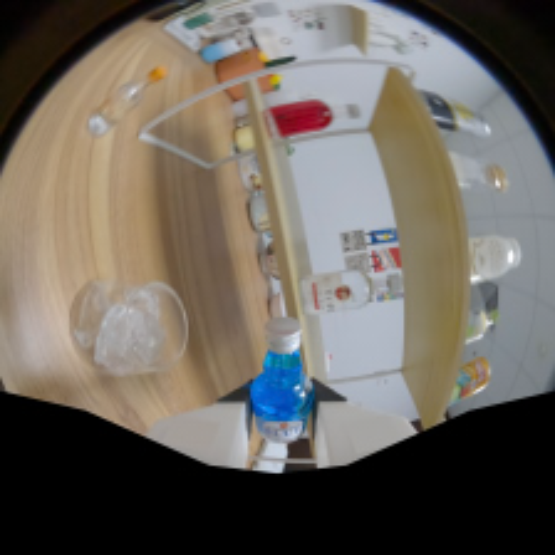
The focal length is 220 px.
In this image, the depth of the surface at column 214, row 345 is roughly 32.2 centimetres.
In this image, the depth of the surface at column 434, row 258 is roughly 20.0 centimetres.
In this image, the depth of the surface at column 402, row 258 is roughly 32.3 centimetres.
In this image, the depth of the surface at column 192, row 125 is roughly 31.5 centimetres.
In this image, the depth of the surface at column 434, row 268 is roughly 20.5 centimetres.
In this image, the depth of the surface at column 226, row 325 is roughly 37.3 centimetres.
